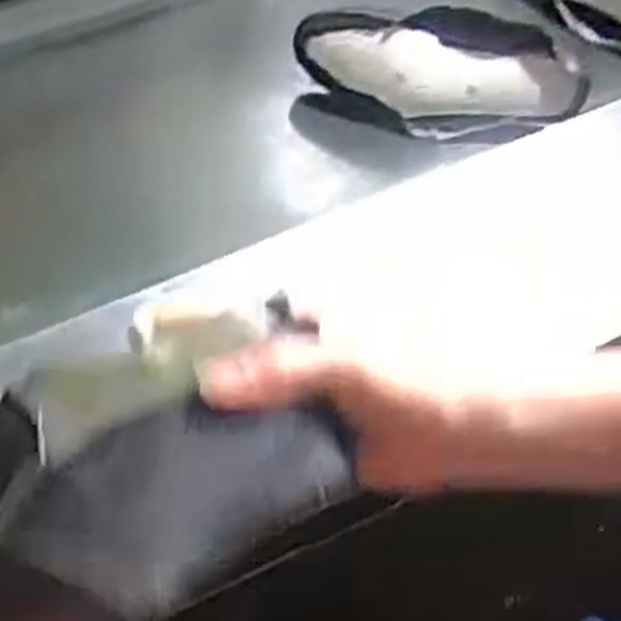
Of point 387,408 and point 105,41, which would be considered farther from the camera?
point 105,41

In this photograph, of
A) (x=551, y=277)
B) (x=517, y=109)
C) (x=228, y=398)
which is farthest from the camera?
(x=517, y=109)

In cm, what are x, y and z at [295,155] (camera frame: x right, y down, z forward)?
(-1.6, -15.5, 102.0)

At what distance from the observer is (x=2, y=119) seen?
1.02 m

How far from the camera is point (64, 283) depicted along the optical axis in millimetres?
1014

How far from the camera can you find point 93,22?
1.09m

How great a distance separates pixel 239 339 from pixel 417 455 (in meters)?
0.10

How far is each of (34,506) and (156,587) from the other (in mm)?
64

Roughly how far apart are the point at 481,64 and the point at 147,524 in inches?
26.21

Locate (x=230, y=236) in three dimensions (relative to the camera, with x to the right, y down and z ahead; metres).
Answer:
(-0.082, -0.075, 1.025)

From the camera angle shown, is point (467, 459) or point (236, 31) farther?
point (236, 31)

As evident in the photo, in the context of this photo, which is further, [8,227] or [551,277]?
[8,227]

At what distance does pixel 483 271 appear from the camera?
0.90m

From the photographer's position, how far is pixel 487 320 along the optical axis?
34.32 inches

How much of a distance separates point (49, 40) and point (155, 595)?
0.80 m

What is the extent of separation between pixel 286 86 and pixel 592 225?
35.4 centimetres

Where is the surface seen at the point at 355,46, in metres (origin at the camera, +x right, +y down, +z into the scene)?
(0.042, -0.255, 0.998)

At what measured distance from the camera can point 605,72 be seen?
1013mm

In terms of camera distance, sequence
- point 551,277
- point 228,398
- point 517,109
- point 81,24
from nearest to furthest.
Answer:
point 228,398 → point 551,277 → point 517,109 → point 81,24

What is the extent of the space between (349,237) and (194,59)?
1.011 feet

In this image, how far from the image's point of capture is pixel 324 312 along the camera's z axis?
0.88m

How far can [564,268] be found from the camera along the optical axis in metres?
0.89

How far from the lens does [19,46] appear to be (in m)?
1.07
